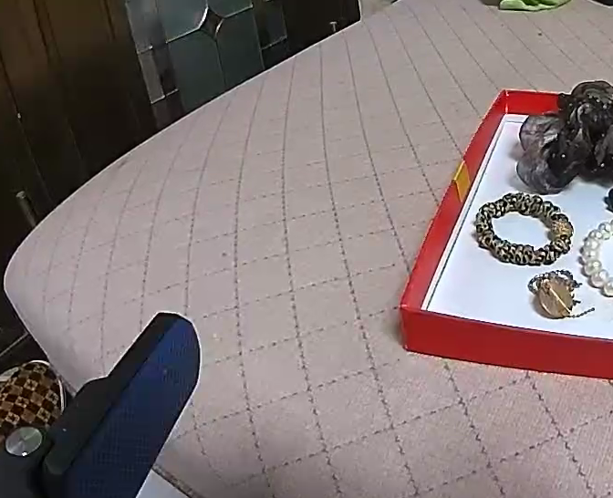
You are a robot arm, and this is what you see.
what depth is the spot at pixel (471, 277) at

30 cm.

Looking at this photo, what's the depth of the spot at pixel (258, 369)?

29 cm.

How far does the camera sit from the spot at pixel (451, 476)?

22 cm.

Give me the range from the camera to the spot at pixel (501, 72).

54 cm.

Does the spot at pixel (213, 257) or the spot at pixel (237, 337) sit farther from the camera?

The spot at pixel (213, 257).

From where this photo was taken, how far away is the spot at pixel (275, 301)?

33 cm.

